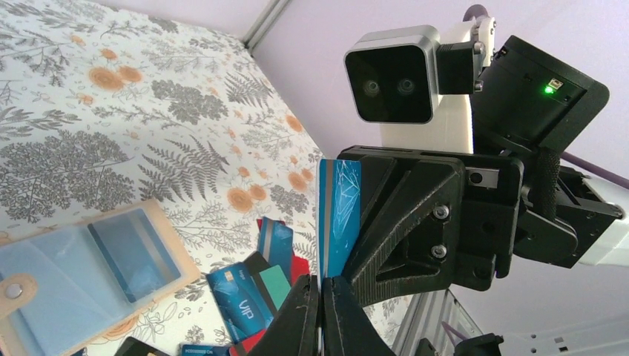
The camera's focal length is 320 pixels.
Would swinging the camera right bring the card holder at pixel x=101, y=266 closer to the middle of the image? No.
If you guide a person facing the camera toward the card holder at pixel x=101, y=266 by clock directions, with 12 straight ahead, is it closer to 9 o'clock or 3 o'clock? 3 o'clock.
